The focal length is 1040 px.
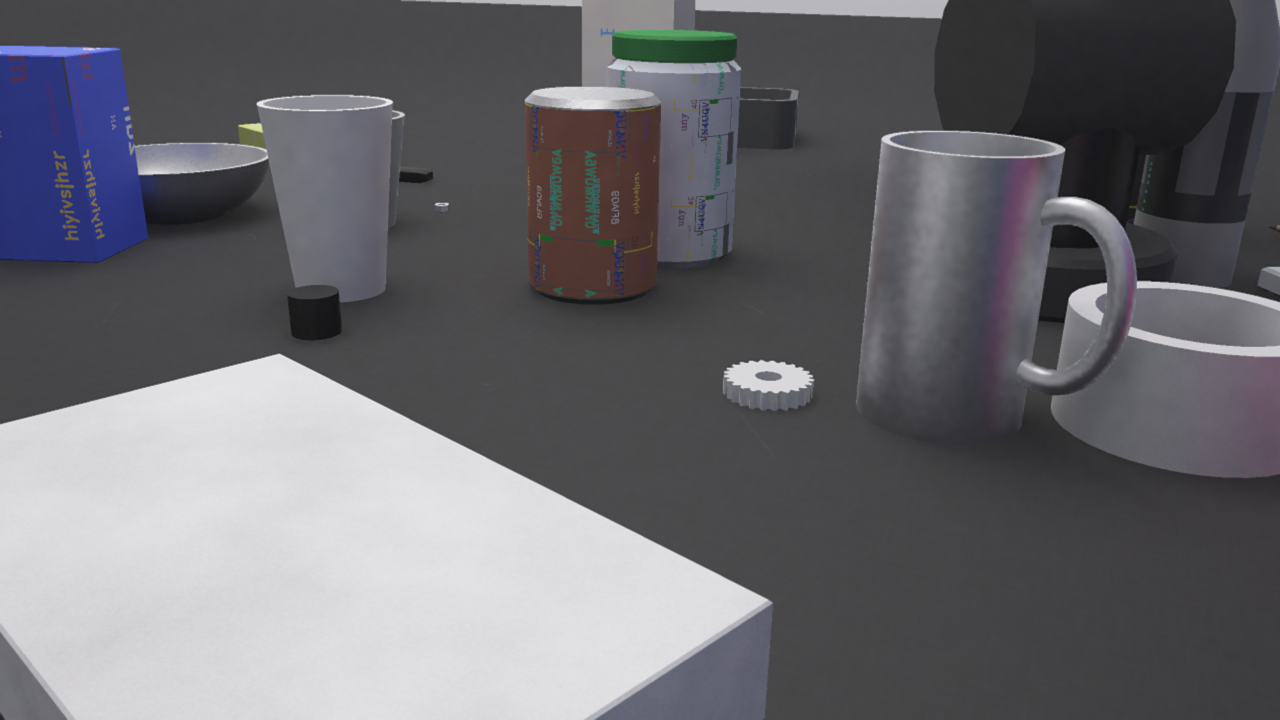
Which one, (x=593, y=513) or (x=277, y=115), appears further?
(x=277, y=115)

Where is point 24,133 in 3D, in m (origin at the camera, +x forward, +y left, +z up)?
(0.610, 0.360, 0.132)

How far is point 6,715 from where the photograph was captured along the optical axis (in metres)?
0.249

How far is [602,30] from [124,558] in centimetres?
84.5

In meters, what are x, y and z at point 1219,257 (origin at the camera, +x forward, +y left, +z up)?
(0.621, -0.344, 0.061)

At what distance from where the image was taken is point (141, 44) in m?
2.344

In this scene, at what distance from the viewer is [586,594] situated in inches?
9.67

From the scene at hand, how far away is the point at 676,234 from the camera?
0.635 m

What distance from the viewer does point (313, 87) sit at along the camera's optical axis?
1578mm

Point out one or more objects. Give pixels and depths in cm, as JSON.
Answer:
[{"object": "gear", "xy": [768, 385], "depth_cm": 44.5}, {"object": "cup", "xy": [332, 187], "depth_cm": 54.3}]

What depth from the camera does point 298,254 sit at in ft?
1.846

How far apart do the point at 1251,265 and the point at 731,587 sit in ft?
1.919

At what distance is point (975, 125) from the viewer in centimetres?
57.2

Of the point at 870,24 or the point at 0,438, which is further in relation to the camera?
the point at 870,24

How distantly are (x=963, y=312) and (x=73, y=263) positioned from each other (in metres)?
0.526

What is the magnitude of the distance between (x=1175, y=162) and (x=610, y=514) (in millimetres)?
447

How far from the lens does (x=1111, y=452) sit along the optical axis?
40.6 cm

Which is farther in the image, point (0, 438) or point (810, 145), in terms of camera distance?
point (810, 145)
